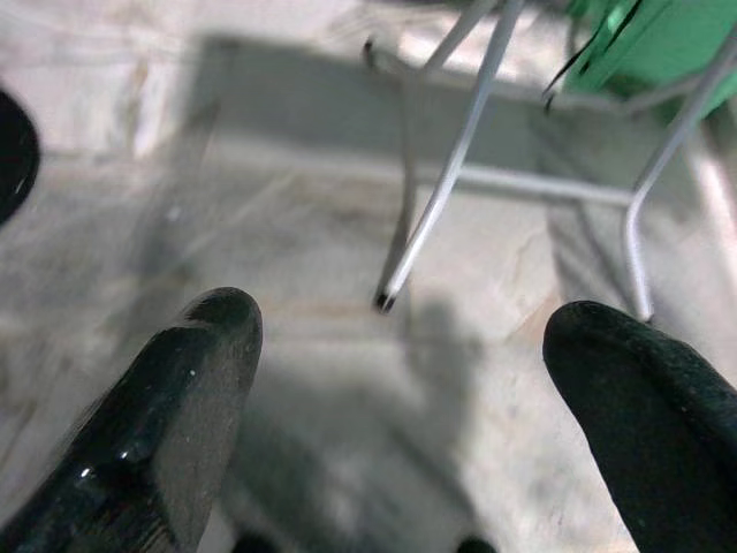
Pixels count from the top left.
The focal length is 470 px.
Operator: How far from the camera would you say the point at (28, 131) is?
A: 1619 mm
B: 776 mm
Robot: B
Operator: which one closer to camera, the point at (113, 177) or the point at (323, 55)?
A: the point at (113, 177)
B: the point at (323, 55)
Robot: A
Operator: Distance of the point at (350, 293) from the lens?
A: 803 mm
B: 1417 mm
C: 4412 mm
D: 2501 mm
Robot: A
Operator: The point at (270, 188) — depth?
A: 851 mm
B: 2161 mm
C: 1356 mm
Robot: A
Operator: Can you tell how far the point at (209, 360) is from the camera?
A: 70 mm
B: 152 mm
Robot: A
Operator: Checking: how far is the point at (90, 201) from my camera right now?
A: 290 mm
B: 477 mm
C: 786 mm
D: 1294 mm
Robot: C
